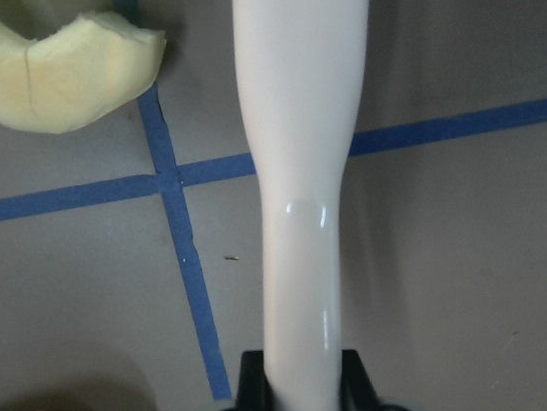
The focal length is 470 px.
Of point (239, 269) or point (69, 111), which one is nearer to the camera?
point (69, 111)

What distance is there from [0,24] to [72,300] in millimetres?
123

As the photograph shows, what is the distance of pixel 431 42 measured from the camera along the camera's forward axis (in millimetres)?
190

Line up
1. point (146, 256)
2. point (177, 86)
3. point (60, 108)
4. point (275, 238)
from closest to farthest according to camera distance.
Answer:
point (275, 238), point (60, 108), point (177, 86), point (146, 256)

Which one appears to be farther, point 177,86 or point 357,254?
point 357,254

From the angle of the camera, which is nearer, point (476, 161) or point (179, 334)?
point (476, 161)

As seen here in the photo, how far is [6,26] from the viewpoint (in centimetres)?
18.5

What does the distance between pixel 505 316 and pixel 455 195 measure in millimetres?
70

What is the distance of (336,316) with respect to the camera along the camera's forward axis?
0.13 metres

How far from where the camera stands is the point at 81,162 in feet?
0.66

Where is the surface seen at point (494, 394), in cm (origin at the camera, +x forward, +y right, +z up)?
(24.4, 11.6, -9.9)

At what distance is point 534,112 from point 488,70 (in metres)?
0.03

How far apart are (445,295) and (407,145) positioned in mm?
77

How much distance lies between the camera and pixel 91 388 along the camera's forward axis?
0.23 metres

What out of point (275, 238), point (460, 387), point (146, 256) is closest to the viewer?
point (275, 238)

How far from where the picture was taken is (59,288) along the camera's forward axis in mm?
218

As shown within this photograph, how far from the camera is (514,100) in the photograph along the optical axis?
0.651ft

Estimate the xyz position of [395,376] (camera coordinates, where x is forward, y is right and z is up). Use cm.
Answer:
(23.8, 6.2, -8.8)

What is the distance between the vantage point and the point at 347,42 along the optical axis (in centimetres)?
12.8

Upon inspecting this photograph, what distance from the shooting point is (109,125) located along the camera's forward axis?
0.20 metres

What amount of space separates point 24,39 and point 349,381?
6.47 inches

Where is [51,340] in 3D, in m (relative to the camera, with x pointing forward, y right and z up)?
(0.227, -0.110, -0.067)

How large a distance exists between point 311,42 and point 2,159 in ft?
0.49
